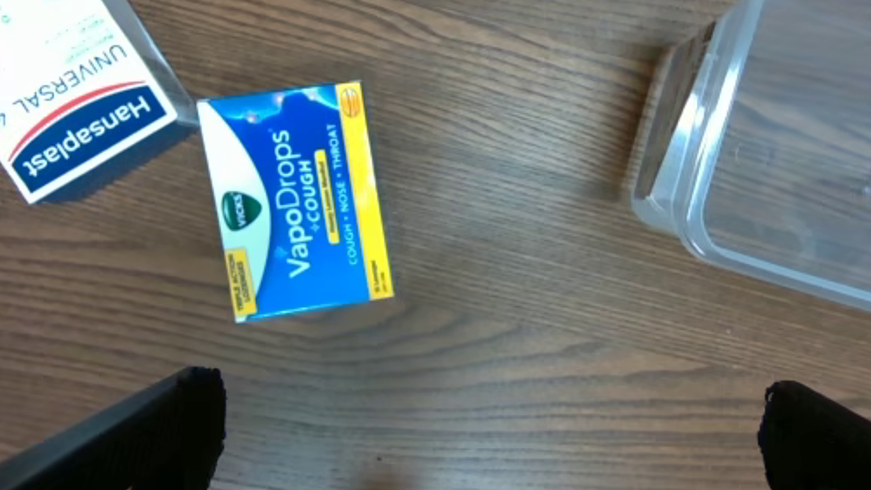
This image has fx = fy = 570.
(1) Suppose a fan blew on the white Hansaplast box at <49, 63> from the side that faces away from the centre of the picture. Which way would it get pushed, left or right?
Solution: right
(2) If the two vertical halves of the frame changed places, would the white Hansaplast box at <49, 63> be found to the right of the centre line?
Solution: yes
